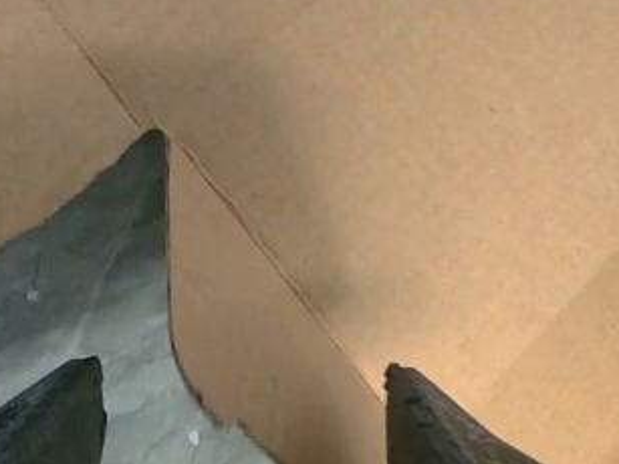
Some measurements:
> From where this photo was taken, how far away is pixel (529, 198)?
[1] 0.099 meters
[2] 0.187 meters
2
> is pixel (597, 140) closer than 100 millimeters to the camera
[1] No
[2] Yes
1
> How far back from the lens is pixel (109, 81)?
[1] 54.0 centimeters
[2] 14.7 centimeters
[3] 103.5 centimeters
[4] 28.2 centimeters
2
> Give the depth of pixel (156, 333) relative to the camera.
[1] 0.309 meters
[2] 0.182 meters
2
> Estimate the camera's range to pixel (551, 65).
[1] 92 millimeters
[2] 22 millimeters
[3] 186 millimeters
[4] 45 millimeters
3
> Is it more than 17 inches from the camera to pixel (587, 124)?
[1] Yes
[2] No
2
